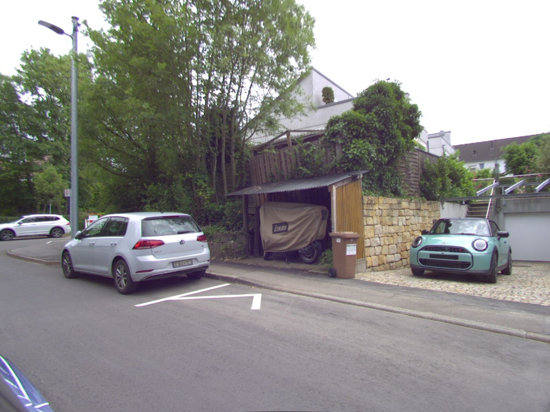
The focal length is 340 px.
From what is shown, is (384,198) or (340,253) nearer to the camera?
(340,253)

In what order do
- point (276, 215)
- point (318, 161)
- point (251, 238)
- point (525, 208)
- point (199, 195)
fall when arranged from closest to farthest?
point (276, 215), point (318, 161), point (251, 238), point (199, 195), point (525, 208)

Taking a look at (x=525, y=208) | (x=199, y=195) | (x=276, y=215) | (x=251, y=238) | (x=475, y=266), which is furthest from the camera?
(x=525, y=208)

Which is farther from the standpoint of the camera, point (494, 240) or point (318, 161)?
point (318, 161)

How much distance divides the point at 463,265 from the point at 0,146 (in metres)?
43.0

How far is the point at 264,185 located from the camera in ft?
31.4

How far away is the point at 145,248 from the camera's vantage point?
6.08 metres

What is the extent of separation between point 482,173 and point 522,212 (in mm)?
5235

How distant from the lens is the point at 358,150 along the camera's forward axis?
8.75 meters

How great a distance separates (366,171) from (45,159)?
40.6 meters

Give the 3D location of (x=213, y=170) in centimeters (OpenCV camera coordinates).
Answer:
(-219, -123, 1224)

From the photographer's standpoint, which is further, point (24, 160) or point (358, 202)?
point (24, 160)

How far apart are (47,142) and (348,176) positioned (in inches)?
1460

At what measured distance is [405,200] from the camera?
996 cm

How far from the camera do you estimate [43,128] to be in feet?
111

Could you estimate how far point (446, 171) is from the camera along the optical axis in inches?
468

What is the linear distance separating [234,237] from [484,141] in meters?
56.1

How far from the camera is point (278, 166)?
409 inches

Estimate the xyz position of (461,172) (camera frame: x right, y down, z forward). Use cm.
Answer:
(748, -132, 1351)

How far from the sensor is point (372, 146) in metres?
8.80

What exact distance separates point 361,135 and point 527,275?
534 cm

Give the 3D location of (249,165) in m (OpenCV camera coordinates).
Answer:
(-0.83, -1.29, 11.36)

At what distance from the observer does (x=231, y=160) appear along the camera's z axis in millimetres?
11816
